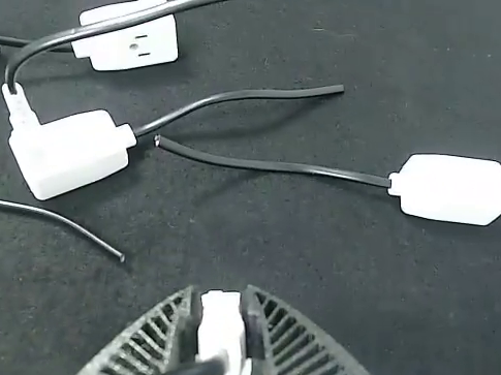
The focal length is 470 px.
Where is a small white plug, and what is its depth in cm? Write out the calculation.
Position in the image: (66, 154)
Edges: (12, 147), (106, 112)
Apparent span = sqrt((106 - 12)^2 + (147 - 112)^2) = 100 px
Actual span: about 4.7 cm
Distance from the camera = focal length * actual span / apparent span = 470 * 4.7 / 100 = 22.1 cm
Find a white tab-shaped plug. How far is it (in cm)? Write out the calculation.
Position in the image: (449, 188)
Edges: (445, 220), (453, 156)
Apparent span = sqrt((453 - 445)^2 + (220 - 156)^2) = 64 px
Actual span: about 3.2 cm
Distance from the camera = focal length * actual span / apparent span = 470 * 3.2 / 64 = 23.5 cm
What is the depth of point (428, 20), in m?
0.307
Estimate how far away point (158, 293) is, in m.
0.216
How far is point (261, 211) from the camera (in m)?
0.239
